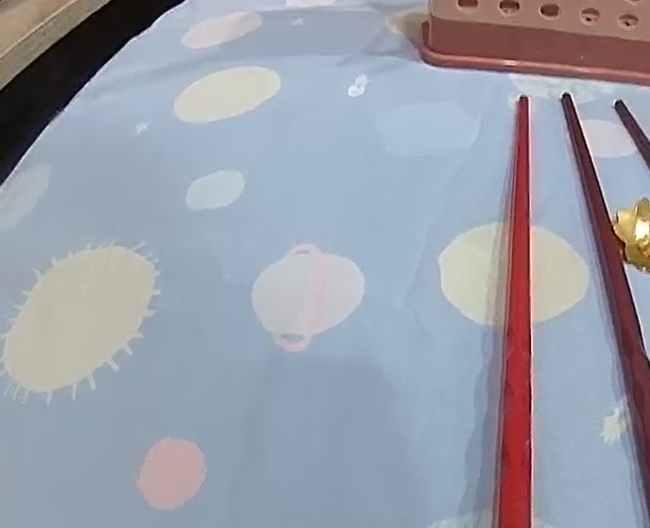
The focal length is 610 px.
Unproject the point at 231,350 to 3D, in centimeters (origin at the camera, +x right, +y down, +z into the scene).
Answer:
(-2.8, 2.4, 17.8)

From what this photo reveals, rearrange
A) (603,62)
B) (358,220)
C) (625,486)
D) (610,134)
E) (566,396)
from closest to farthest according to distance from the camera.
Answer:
(625,486)
(566,396)
(358,220)
(610,134)
(603,62)

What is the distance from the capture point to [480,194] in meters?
0.213

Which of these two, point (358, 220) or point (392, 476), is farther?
point (358, 220)

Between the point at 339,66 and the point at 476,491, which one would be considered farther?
the point at 339,66

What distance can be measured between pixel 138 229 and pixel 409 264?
107mm

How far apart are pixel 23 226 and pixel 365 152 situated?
6.01 inches

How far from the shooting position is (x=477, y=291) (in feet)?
0.588

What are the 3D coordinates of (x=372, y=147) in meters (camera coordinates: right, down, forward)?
(0.017, -0.047, 0.243)

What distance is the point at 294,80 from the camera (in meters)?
0.294

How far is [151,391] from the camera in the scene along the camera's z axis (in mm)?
172

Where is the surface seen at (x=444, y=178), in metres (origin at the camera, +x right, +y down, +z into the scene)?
(0.042, -0.032, 0.222)

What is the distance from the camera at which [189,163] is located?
256 millimetres

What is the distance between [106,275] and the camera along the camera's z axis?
0.214 metres

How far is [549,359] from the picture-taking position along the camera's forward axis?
0.157m

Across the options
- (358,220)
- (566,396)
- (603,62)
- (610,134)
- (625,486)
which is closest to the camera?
(625,486)

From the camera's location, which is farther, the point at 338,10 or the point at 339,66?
the point at 338,10

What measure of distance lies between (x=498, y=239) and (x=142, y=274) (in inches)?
4.80

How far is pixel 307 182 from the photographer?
0.758 feet

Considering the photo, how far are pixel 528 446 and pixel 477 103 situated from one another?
17.0 cm

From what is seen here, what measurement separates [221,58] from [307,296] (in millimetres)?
195

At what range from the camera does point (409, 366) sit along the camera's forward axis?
0.535ft

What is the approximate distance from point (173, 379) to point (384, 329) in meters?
0.064
